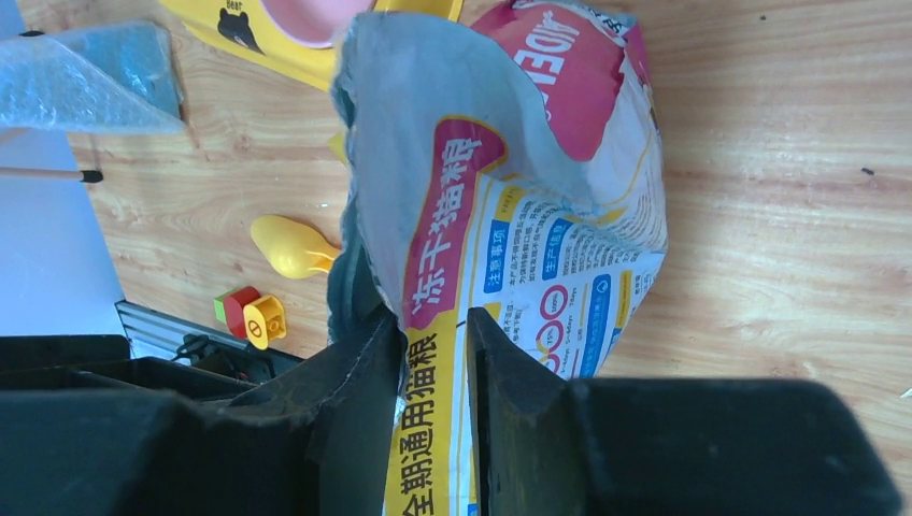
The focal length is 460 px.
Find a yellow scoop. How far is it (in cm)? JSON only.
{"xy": [299, 253], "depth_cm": 48.2}
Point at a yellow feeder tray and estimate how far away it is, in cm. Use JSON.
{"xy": [239, 31], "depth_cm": 40.1}
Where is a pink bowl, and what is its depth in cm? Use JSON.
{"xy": [309, 20], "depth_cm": 37.4}
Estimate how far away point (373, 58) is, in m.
0.106
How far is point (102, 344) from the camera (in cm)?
15.4
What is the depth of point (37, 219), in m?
0.700
